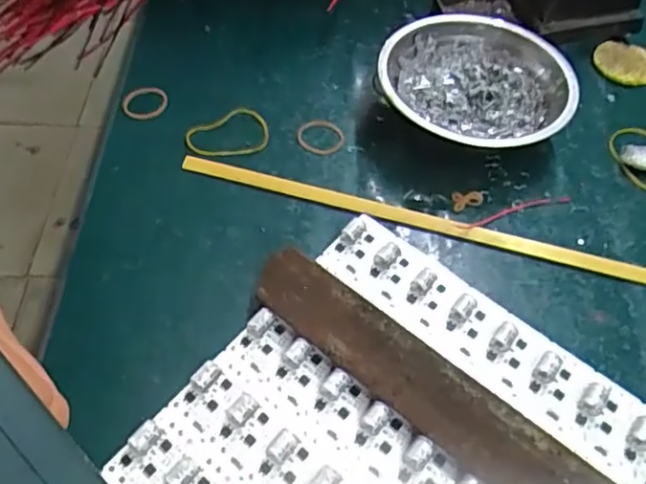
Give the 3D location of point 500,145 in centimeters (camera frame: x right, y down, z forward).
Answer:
(10.8, -5.9, 37.5)

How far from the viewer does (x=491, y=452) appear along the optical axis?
289 millimetres

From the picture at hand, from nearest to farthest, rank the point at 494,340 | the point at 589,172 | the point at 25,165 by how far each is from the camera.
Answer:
the point at 494,340 < the point at 589,172 < the point at 25,165

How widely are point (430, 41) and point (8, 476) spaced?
1.243 feet

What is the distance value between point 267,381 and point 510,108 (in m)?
0.26

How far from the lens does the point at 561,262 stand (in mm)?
369

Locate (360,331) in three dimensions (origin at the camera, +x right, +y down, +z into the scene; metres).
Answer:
(0.019, 0.044, 0.310)

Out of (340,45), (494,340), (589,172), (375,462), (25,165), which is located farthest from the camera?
(25,165)

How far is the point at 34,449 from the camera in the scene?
0.17 metres

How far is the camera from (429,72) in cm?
44.3

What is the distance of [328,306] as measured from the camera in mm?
317

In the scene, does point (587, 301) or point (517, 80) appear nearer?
point (587, 301)

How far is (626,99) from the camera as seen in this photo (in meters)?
0.45

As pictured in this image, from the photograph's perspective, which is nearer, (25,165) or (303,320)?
(303,320)

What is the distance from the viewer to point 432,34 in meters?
0.43

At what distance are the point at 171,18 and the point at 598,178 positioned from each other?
0.37 meters

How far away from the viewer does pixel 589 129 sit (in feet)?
1.41

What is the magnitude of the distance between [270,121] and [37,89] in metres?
1.19

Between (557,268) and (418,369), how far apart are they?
0.12 m

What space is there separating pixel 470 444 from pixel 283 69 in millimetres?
298

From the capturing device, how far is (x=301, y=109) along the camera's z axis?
1.420 ft

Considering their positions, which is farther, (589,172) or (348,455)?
(589,172)

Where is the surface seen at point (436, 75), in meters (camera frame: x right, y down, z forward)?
(0.083, -0.122, 0.444)
